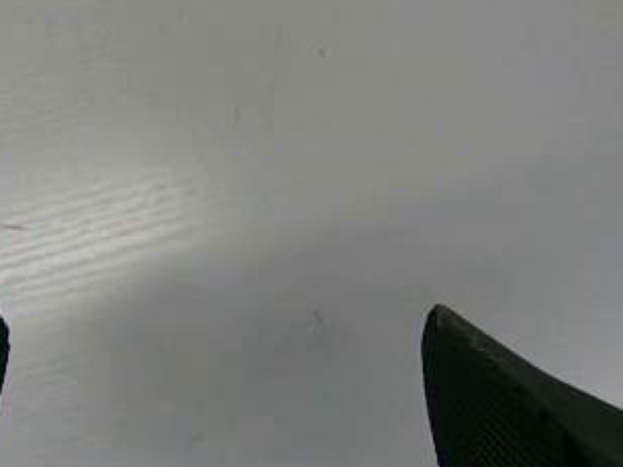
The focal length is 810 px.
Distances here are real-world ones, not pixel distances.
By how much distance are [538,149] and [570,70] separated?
0.044 metres

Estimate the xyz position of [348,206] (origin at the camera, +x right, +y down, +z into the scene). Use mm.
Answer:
(17, -13, 385)

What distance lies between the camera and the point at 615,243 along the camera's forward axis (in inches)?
16.21

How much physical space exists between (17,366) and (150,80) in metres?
0.144

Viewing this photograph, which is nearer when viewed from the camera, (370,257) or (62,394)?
(62,394)

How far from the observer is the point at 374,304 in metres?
0.385

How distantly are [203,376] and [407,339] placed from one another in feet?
0.323

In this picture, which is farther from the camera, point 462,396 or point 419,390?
point 419,390

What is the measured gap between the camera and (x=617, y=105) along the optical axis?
415mm

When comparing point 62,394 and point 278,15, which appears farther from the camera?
point 278,15

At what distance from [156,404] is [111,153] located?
117 mm

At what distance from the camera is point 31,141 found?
35.6 centimetres

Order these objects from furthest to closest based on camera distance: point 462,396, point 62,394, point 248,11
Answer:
1. point 248,11
2. point 62,394
3. point 462,396

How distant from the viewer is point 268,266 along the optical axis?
0.376 metres

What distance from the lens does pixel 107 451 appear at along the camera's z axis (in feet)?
1.172

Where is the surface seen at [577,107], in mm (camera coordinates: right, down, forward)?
(131, -63, 411)

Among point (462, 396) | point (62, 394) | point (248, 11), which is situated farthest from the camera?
point (248, 11)

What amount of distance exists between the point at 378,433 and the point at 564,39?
215mm

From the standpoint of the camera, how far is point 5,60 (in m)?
0.355

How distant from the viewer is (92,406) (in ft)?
1.171

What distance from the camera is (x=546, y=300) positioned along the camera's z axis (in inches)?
15.86

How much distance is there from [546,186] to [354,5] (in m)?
0.130

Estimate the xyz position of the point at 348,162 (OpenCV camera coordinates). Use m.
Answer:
(0.017, -0.034, 0.386)
